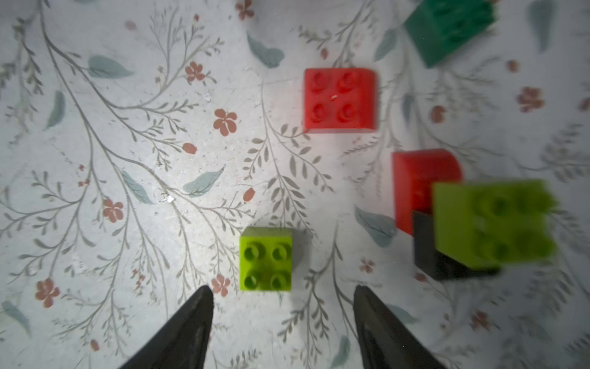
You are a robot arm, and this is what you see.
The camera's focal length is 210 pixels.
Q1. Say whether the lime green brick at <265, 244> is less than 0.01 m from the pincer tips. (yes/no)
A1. No

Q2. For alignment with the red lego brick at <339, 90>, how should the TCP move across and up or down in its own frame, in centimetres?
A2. It's 2.9 cm to the right and 7.8 cm up in the gripper's frame.

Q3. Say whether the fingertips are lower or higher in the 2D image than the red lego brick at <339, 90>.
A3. In the 2D image, the fingertips appear lower than the red lego brick at <339, 90>.

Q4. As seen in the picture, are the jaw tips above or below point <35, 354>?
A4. The jaw tips appear above point <35, 354> in the picture.

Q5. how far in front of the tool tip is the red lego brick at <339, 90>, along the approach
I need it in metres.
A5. About 0.066 m along the axis.

